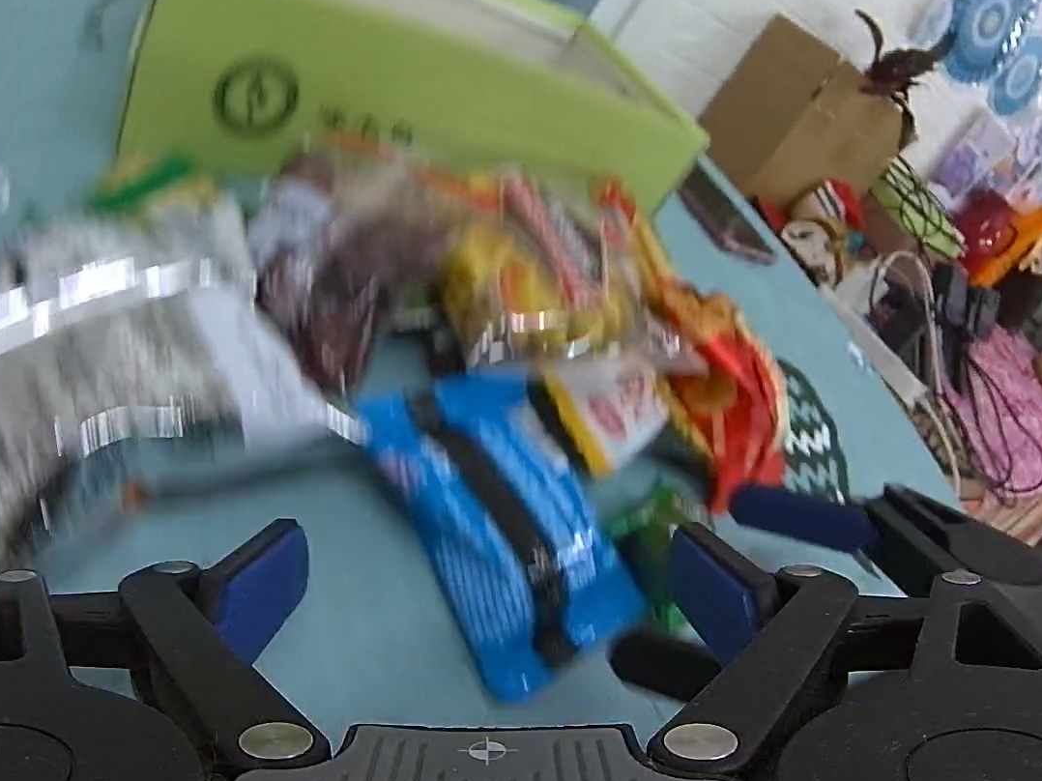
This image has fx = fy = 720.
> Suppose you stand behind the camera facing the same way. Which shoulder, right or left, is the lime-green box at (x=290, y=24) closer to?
Left.
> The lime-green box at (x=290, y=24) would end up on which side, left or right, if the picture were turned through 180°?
Right.
